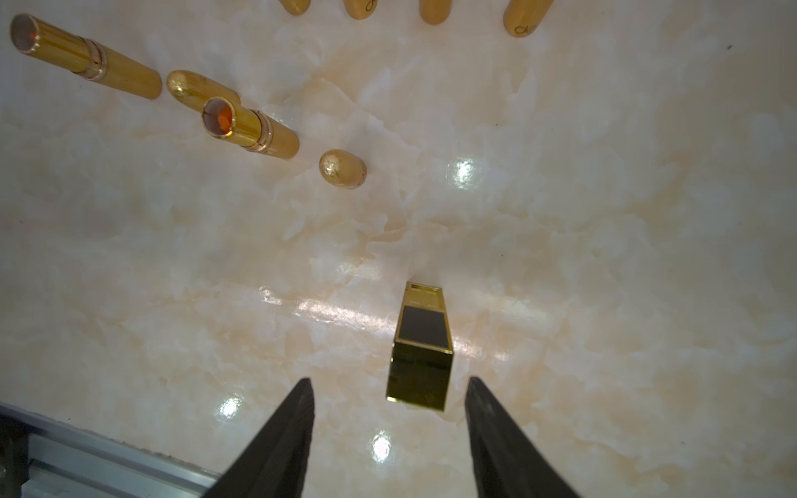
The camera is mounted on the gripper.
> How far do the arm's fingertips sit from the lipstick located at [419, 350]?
About 0.7 inches.
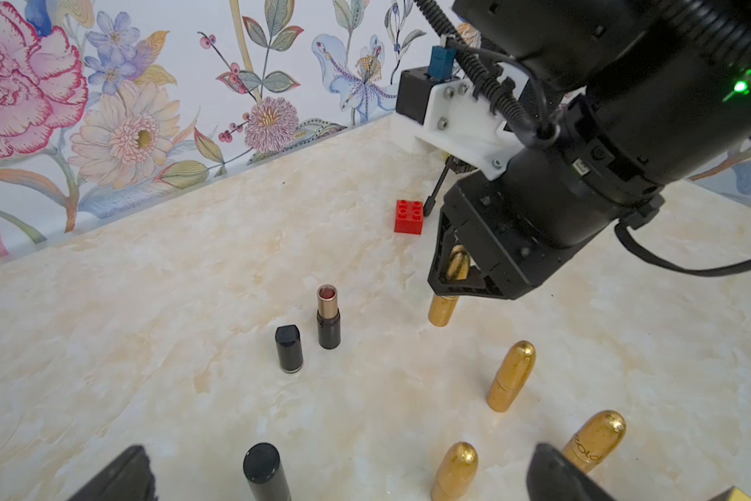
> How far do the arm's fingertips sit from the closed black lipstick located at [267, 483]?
About 5.2 inches.
